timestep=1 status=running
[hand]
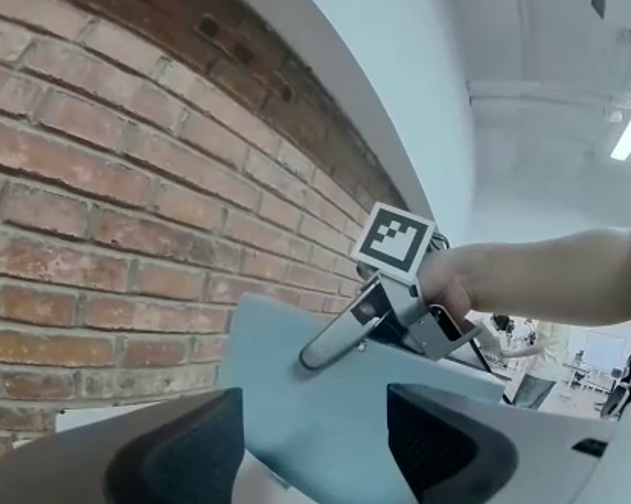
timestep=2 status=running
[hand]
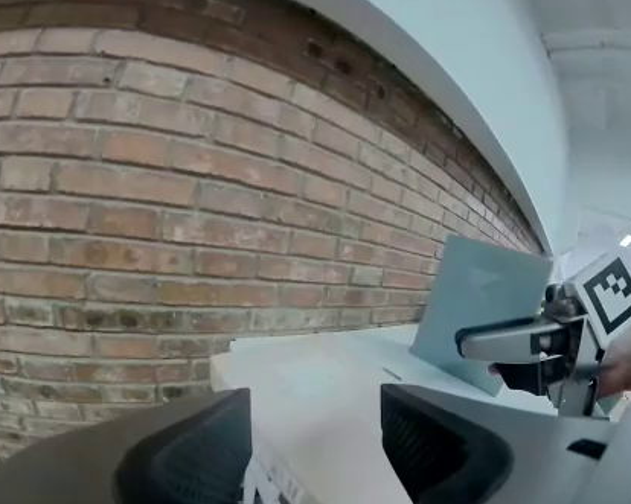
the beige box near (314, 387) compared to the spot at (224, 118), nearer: beige box near (314, 387)
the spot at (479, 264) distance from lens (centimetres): 43.8
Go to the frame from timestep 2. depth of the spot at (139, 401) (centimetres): 35.6
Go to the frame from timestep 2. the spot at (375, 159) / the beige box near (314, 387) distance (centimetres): 51.0
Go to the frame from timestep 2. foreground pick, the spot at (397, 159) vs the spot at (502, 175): spot at (397, 159)
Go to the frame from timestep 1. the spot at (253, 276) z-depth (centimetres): 44.4
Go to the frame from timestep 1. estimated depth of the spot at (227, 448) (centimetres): 6.4
